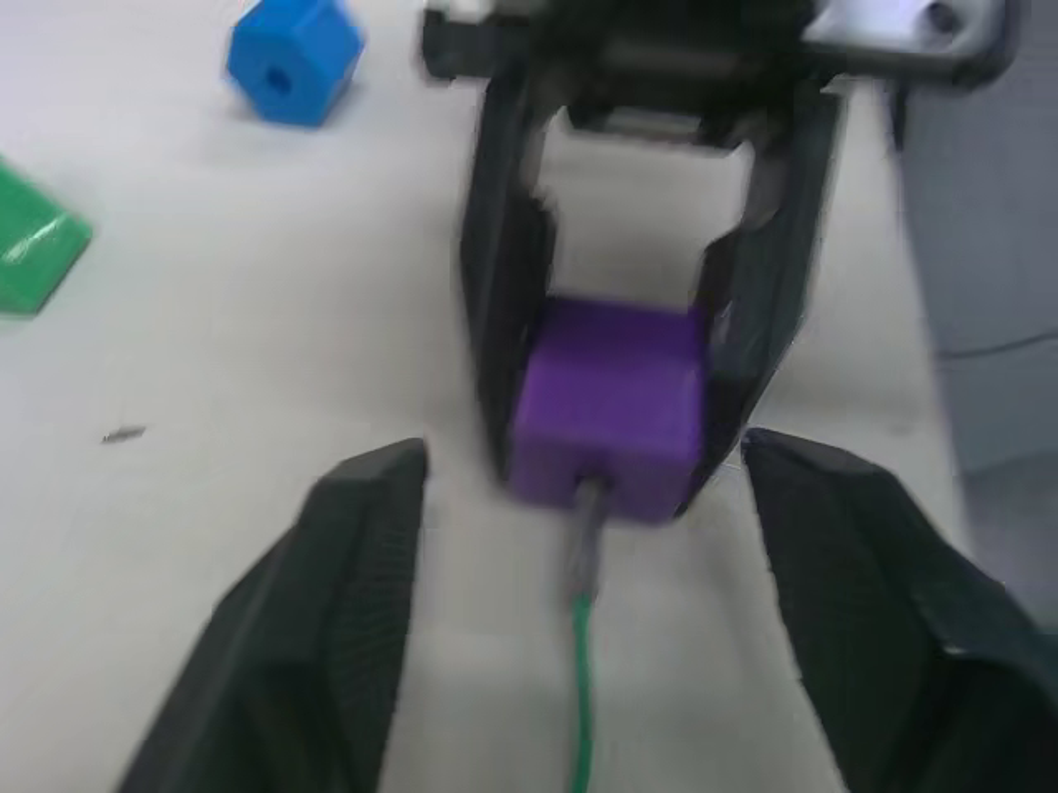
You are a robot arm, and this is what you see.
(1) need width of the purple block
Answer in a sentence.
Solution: I'd put it at 3.1 centimetres.
